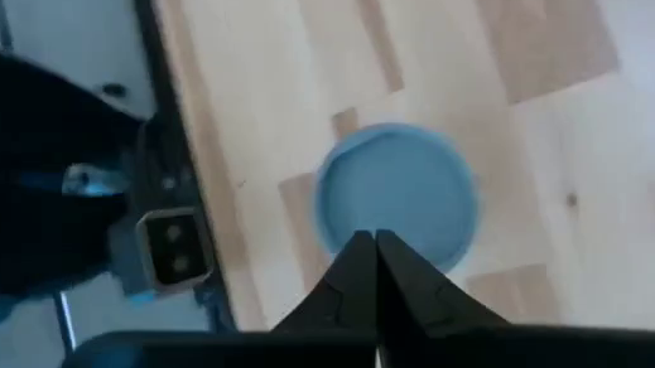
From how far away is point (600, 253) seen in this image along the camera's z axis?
0.173 m

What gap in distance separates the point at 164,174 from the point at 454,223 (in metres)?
0.176

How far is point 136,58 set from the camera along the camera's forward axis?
271mm

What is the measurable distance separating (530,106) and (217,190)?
17.8cm

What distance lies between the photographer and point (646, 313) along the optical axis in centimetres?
16.8

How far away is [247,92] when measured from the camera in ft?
0.785

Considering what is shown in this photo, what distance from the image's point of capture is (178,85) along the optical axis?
10.22 inches

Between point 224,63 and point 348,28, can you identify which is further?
point 224,63

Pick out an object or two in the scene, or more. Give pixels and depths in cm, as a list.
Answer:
- grey-blue lid (398, 197): 15.4 cm

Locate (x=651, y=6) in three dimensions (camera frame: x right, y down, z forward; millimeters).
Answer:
(129, -71, 161)

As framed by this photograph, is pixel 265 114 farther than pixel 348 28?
Yes

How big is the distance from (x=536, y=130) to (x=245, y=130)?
0.154 m

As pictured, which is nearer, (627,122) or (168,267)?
(627,122)

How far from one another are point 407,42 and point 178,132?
0.152 m

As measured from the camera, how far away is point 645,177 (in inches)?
6.50

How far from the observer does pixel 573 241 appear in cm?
17.7

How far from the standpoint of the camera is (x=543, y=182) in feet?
0.591

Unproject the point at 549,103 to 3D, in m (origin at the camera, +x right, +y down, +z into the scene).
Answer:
(0.097, -0.035, 0.177)
